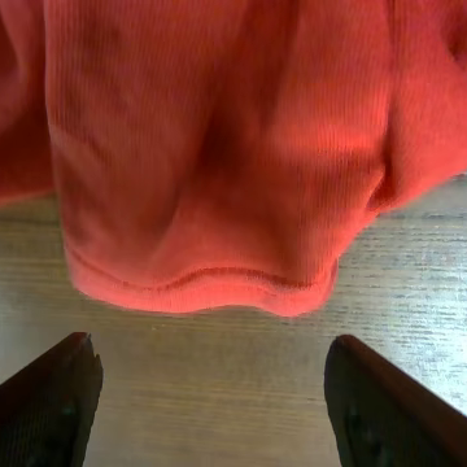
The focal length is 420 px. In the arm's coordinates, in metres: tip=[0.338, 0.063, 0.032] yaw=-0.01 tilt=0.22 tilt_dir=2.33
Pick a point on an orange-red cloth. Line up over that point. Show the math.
Orange-red cloth: pixel (223, 123)
Where the gripper would land: (232, 300)
Offset right in the image ≈ 0.000 m
Offset up in the image ≈ 0.057 m
Image right, in the arm's axes = (cos(yaw), sin(yaw)) = (cos(-0.01), sin(-0.01)) = (1.000, -0.010)
Image up, in the arm's axes = (-sin(yaw), cos(yaw)) = (0.010, 1.000)
Move = offset right * image right + offset up * image up = 0.000 * (1.000, -0.010) + 0.057 * (0.010, 1.000) = (0.001, 0.057) m
Target = tip + move = (0.338, 0.063) + (0.001, 0.057) = (0.339, 0.120) m
Distance to move = sqrt(0.001^2 + 0.057^2) = 0.057 m
Already lined up (within 0.02 m)? 0.057 >= 0.02, so no
